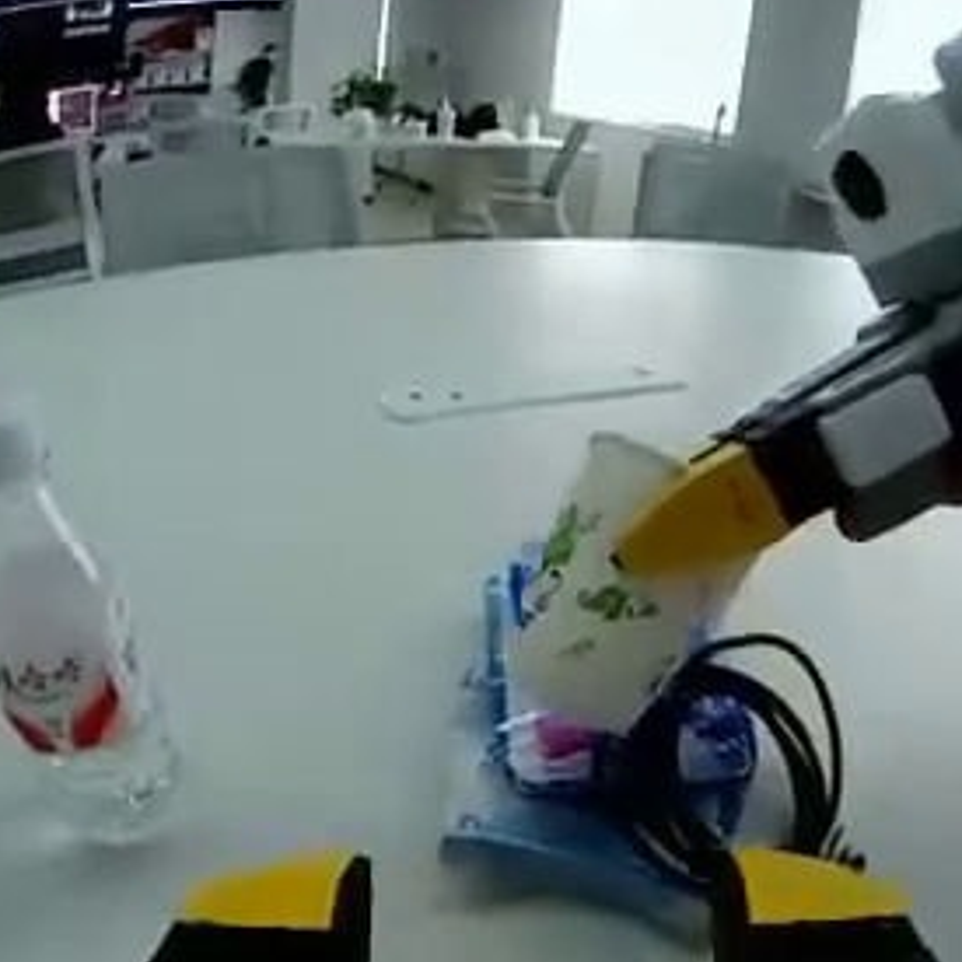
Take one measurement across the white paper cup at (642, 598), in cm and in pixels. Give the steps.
Actual size ≈ 5.2 cm
Endpoints: (545, 553), (700, 626)
Size in pixels = √((700 − 545)² + (626 − 553)²) = 171 px
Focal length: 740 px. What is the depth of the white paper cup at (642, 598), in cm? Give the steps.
Depth = focal length × actual size / size in pixels = 740 × 5.2 / 171 = 22.5 cm
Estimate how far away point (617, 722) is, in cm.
22.5
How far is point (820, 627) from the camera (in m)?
0.407
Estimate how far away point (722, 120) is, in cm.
305.4
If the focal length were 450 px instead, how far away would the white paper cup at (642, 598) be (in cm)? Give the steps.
Depth = focal length × actual size / size in pixels = 450 × 5.2 / 171 = 13.7 cm
